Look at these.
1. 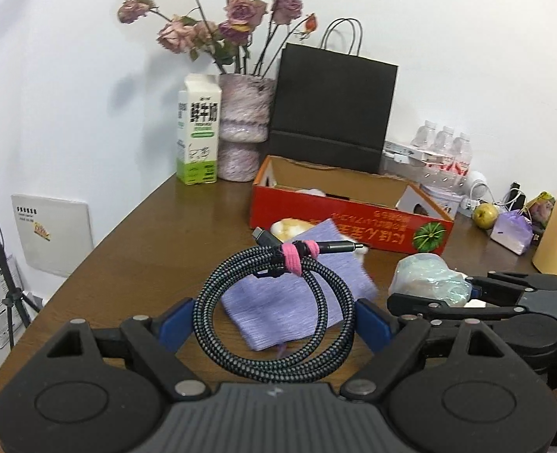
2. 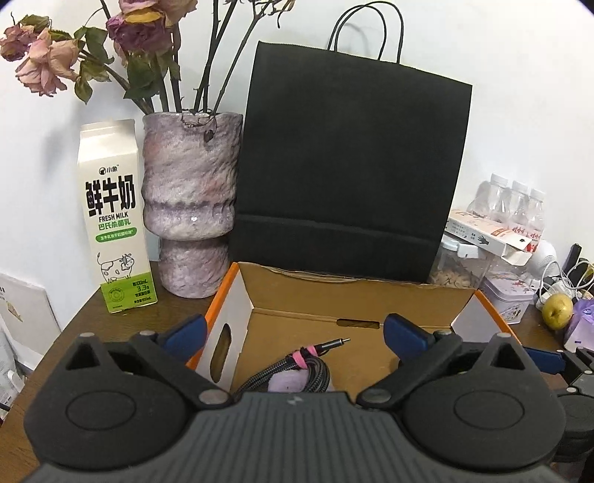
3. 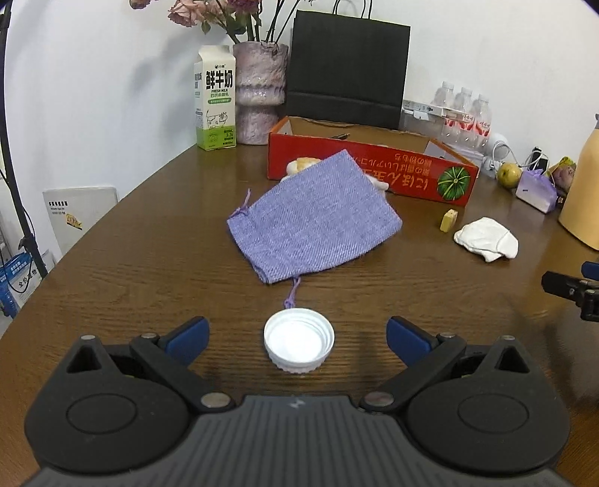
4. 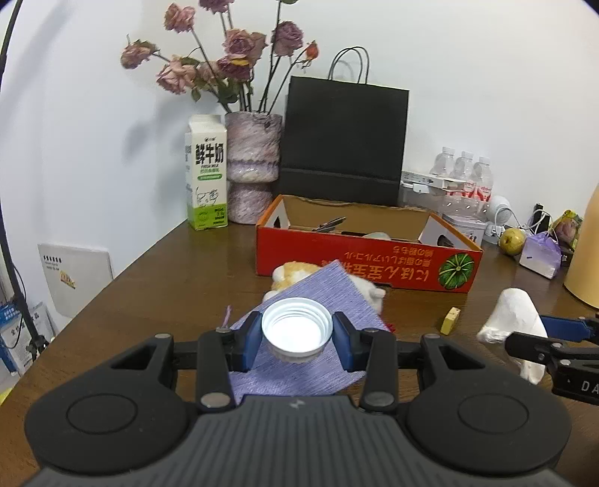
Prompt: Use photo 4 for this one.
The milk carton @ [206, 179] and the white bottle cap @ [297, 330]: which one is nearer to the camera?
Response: white bottle cap

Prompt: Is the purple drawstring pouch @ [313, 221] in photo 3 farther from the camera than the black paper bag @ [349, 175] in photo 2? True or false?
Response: False

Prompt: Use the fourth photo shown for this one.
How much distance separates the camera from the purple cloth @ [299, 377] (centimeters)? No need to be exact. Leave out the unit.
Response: 20

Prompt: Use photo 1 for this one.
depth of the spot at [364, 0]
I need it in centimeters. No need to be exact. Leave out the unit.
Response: 55

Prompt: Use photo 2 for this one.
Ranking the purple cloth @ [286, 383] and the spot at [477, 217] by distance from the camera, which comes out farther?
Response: spot at [477, 217]

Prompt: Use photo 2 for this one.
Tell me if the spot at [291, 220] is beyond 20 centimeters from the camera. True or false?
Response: True

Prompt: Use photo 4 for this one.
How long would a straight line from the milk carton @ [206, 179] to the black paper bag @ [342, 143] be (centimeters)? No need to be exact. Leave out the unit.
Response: 28

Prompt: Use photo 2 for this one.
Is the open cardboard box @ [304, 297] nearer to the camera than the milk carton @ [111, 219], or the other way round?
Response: milk carton

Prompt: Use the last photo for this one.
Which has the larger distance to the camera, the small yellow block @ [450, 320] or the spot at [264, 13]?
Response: spot at [264, 13]

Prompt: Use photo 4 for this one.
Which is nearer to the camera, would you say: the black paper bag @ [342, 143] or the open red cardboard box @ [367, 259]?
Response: open red cardboard box

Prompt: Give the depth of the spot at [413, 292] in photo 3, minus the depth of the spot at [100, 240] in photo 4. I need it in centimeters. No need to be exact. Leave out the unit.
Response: -53

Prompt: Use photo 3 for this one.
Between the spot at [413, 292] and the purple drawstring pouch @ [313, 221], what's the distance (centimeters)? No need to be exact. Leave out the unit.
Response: 11

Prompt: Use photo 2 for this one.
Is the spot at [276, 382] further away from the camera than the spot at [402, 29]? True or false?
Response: False

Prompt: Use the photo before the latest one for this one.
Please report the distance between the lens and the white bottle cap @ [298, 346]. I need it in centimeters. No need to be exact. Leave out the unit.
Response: 15

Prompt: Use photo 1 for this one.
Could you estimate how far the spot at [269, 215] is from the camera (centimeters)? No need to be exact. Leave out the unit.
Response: 43

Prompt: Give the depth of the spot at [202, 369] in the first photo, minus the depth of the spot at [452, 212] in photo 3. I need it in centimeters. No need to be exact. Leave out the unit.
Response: -10

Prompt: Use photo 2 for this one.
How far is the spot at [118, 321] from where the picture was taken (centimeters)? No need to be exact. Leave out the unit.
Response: 29

